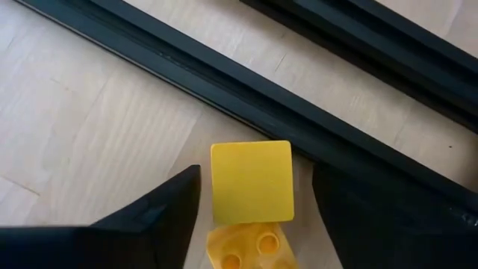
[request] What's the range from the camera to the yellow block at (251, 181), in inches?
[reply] about 3.6 inches
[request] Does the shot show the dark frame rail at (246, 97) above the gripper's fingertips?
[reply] yes
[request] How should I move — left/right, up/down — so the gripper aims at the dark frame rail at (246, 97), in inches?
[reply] left by 0.3 inches and up by 1.3 inches
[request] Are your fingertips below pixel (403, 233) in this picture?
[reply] no
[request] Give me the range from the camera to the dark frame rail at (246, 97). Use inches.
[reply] about 4.2 inches
